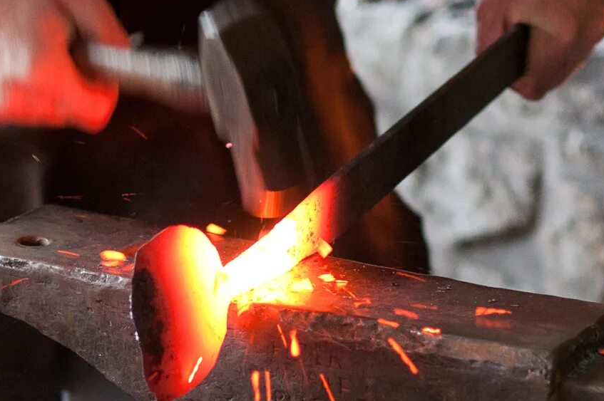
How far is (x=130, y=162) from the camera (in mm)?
1443

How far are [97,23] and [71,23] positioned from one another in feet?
0.06

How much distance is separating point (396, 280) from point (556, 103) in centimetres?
127

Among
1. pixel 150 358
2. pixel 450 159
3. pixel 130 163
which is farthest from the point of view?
pixel 450 159

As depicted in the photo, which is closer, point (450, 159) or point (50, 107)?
point (50, 107)

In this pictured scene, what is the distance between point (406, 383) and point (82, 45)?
0.39 m

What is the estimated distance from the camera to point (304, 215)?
1008 millimetres

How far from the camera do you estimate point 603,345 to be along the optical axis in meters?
0.94

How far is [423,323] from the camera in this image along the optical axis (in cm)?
92

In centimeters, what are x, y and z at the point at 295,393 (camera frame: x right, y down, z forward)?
(0, 13, 95)

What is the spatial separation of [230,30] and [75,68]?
202 mm

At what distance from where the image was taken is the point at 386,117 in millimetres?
2430

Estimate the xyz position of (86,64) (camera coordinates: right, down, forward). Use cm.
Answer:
(-17, -10, 112)

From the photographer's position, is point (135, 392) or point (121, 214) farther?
point (121, 214)

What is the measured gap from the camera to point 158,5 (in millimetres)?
1405

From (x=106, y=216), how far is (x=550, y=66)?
1.76 ft

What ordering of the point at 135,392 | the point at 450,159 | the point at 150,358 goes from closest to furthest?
the point at 150,358
the point at 135,392
the point at 450,159

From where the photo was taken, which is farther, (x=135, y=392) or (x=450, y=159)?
(x=450, y=159)

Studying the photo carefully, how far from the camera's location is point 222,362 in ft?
3.18

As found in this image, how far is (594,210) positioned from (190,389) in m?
1.41

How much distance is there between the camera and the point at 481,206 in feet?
7.81

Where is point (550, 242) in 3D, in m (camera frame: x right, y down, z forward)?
(0.40, 0.07, 2.32)

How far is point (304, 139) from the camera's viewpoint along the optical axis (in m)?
1.03
